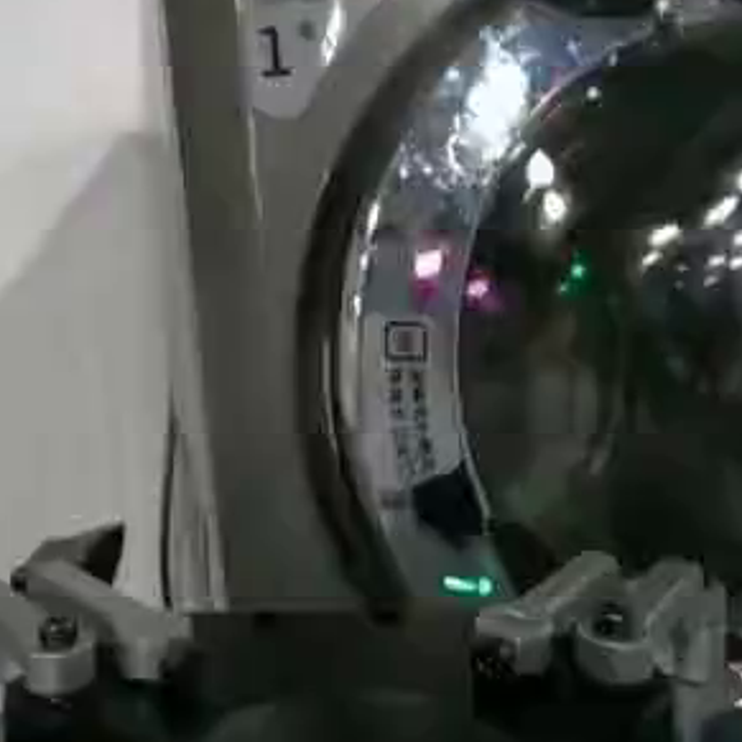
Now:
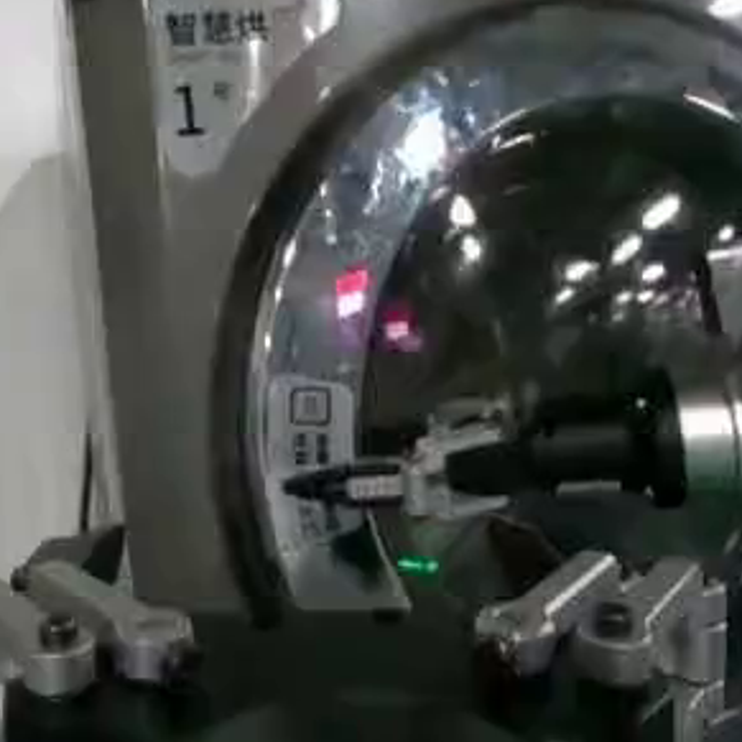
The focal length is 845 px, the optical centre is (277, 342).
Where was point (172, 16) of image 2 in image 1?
out of view
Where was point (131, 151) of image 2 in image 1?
[216, 94]
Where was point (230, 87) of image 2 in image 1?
[316, 28]
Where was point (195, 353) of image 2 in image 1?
[280, 295]
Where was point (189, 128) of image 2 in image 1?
[274, 69]
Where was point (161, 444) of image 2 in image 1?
[247, 388]
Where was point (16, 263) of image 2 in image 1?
[100, 240]
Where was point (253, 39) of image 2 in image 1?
out of view
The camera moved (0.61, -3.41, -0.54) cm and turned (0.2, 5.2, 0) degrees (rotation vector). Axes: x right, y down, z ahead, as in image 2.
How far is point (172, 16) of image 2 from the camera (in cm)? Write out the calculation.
Match in image 1: out of view, so can't triangulate
Depth by eye ~ 52.7 cm
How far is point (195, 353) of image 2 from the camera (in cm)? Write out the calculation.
Match in image 1: (280, 295)
Lens distortion: small
With the camera's turn undone = (280, 295) rotated by (-0.2, -5.2, 0) degrees = (203, 298)
Parallax in y = 298 - 353 = -55 px
Pixels from centre = 298 - 342 = -44 px
Depth = (focal length * move down - pixels from centre * move ahead) / parallax = (845 * (-3.41) - (-44) * (-0.54)) / (-55) = (-2881.45 - 23.76) / (-55) = -2905.21 / (-55) = 52.8 cm
